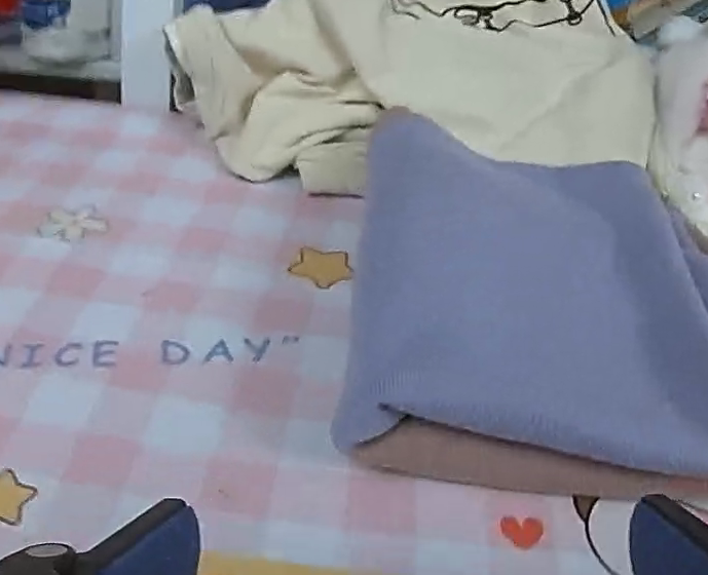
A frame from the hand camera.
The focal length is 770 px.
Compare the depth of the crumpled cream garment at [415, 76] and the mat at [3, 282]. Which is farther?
From the camera's viewpoint, the farther of the crumpled cream garment at [415, 76] and the mat at [3, 282] is the crumpled cream garment.
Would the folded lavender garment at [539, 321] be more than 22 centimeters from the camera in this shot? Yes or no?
Yes
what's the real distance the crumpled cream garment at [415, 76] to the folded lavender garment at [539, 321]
Measured point to point, the crumpled cream garment at [415, 76] and the folded lavender garment at [539, 321] are 22.5 centimeters apart.
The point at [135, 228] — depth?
The depth of the point at [135, 228] is 40.4 centimeters.
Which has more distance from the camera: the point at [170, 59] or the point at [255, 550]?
Between the point at [255, 550] and the point at [170, 59], the one lying at greater depth is the point at [170, 59].
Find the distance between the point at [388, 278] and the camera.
From the lens, the point at [388, 278] is about 30.3 centimeters away.
